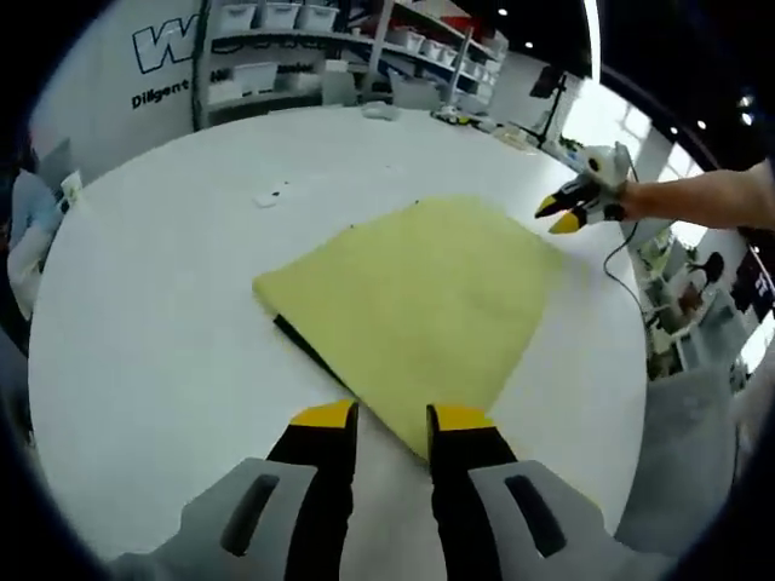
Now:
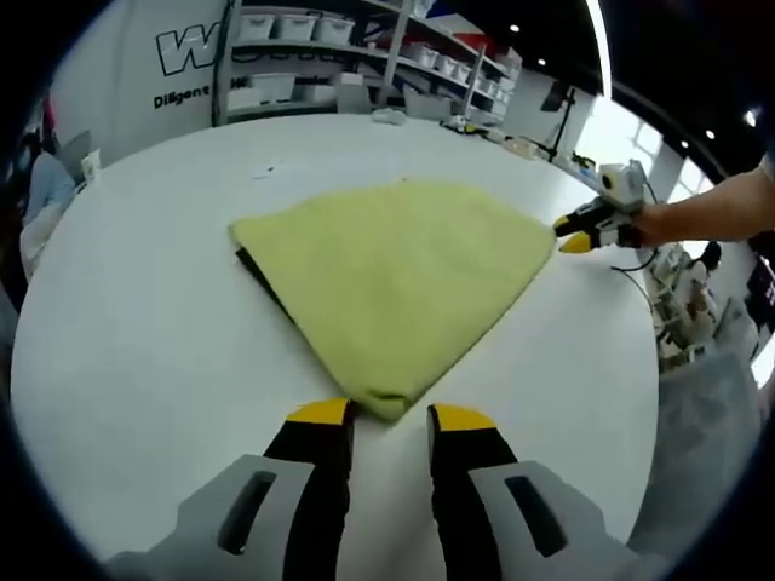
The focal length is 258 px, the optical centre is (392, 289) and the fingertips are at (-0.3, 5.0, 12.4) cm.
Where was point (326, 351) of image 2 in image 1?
[376, 404]
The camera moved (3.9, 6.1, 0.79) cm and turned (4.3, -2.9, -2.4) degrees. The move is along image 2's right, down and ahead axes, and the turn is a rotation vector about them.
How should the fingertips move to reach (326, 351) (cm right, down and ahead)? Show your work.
In image 1: (376, 404)
Lens distortion: too large to triangulate
Depth ≈ 13.6 cm
Right of the camera ≈ -3.7 cm
Down from the camera ≈ 3.4 cm
Offset = (right, down, depth) - fingertips = (-3.7, 3.4, 13.6) - (-0.3, 5.0, 12.4) = (-3.4, -1.6, 1.2) cm
Between the fingers? maybe
